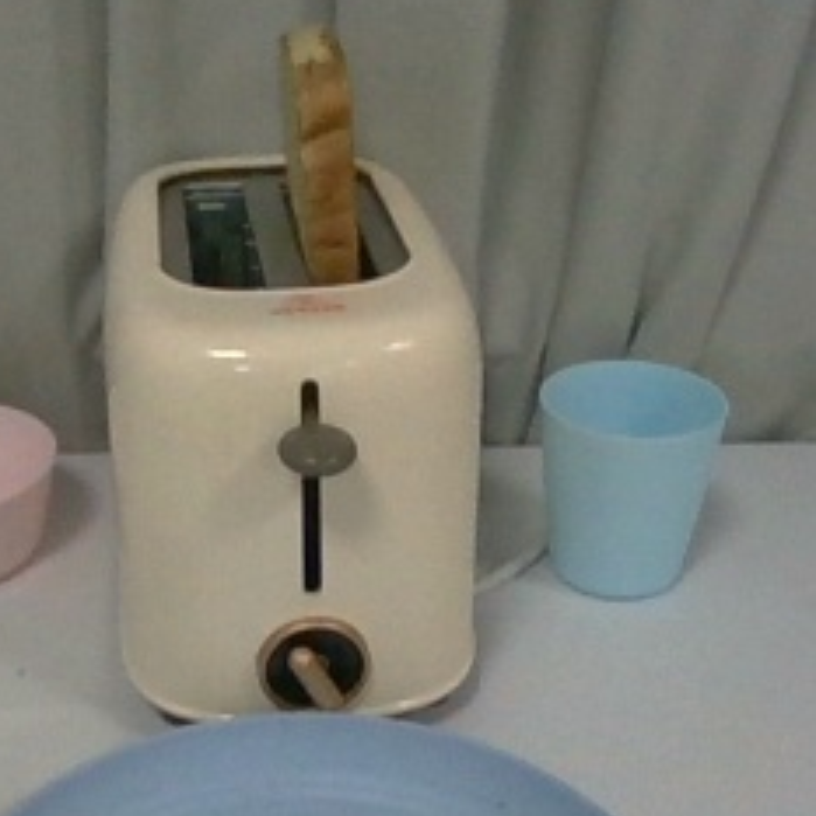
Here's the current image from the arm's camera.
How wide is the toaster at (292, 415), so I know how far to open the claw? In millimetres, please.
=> 126
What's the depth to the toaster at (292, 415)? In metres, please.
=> 0.449
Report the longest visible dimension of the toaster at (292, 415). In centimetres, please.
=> 18.9
